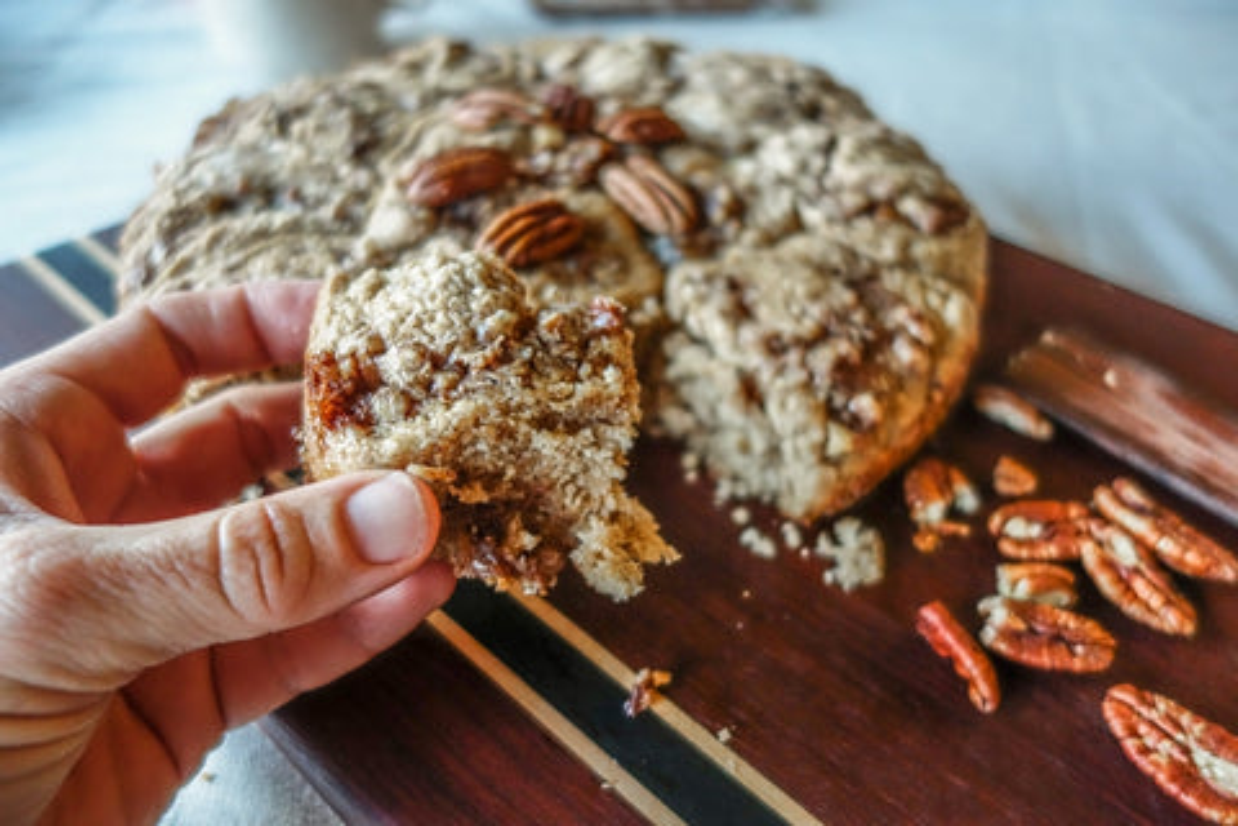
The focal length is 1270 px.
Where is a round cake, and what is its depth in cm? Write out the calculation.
Location: (638, 218)
Edges: (197, 132), (978, 318)
Size in pixels = √((978 − 197)² + (318 − 132)²) = 803 px
True size ≈ 20.0 cm
Distance = focal length × true size ÷ size in pixels = 1270 × 20.0 ÷ 803 = 31.6 cm
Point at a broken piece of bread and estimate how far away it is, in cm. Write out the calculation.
Location: (486, 416)
Edges: (328, 282), (669, 561)
Size in pixels = √((669 − 328)² + (561 − 282)²) = 441 px
True size ≈ 7.9 cm
Distance = focal length × true size ÷ size in pixels = 1270 × 7.9 ÷ 441 = 22.8 cm
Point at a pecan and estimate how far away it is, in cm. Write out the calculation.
Location: (1045, 636)
Edges: (981, 613), (1112, 654)
Size in pixels = √((1112 − 981)² + (654 − 613)²) = 137 px
True size ≈ 2.9 cm
Distance = focal length × true size ÷ size in pixels = 1270 × 2.9 ÷ 137 = 26.9 cm
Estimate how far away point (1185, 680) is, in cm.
26.4
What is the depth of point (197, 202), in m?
0.326
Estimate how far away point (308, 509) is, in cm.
20.1
